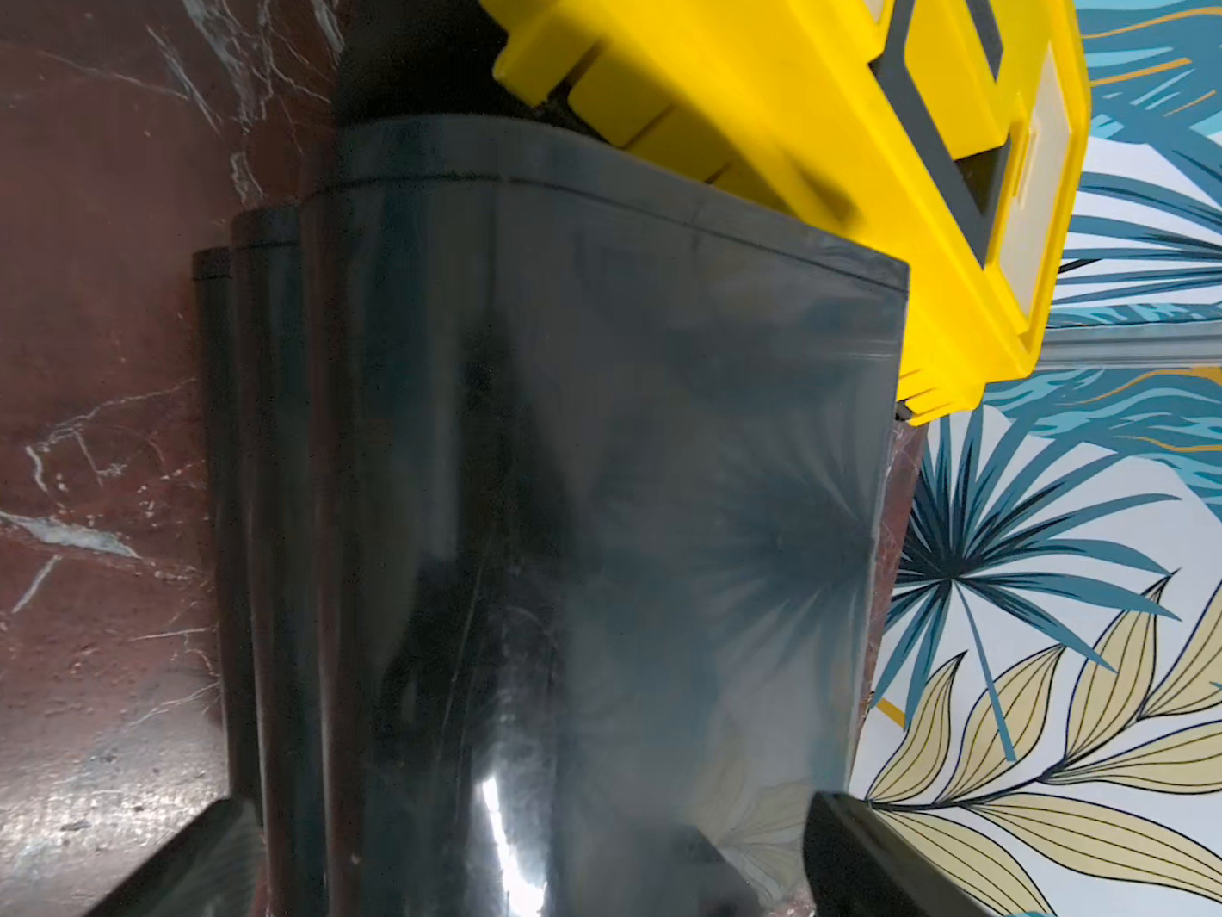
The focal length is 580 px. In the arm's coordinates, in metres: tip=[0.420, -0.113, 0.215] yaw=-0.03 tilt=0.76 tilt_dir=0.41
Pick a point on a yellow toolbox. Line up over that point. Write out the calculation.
Yellow toolbox: at (779, 113)
Going straight down, the gripper lands at: (487, 783)
Gap right in the picture ~ 0.110 m
Gap up in the picture ~ 0.134 m
Picture right, in the arm's axes = (cos(yaw), sin(yaw)) = (cos(-0.03), sin(-0.03)) = (1.000, -0.030)
Picture up, in the arm's axes = (-sin(yaw), cos(yaw)) = (0.030, 1.000)
Move = gap right * picture right + gap up * picture up = 0.110 * (1.000, -0.030) + 0.134 * (0.030, 1.000) = (0.114, 0.131) m
Goal = tip + move = (0.420, -0.113) + (0.114, 0.131) = (0.534, 0.018) m
Distance to move = sqrt(0.114**2 + 0.131**2) = 0.174 m
Lined up before the move (within 0.02 m)? 0.174 >= 0.02, so no
